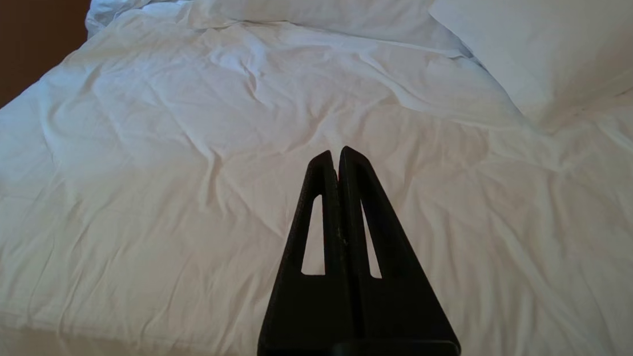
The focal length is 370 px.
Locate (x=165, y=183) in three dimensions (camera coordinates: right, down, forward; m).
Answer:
(-0.237, 0.009, 0.570)

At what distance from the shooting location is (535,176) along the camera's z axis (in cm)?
57.9

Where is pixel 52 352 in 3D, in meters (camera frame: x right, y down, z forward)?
(-0.331, 0.219, 0.450)

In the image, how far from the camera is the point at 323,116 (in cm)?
70.5

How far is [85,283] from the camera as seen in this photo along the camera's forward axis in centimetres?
46.3

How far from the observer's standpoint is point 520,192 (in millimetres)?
555

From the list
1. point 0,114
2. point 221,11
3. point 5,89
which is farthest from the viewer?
point 5,89

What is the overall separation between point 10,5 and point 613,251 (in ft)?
7.216

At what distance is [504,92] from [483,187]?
0.295 meters

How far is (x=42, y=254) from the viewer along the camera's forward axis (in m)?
0.488

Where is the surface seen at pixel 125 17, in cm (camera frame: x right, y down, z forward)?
(-56.9, -47.8, 107.5)

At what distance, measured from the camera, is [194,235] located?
0.501 metres

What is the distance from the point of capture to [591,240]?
49.2 centimetres

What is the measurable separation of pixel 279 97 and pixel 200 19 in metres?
0.451

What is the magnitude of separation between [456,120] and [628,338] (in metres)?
0.407

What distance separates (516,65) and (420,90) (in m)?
0.176

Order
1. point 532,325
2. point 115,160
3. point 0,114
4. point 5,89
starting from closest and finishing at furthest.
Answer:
point 532,325
point 115,160
point 0,114
point 5,89

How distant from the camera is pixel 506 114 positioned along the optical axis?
703mm

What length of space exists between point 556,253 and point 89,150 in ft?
2.389

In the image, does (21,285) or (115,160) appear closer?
(21,285)

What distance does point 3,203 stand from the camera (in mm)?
542

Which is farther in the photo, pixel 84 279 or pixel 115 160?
pixel 115 160

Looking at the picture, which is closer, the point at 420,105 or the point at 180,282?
the point at 180,282
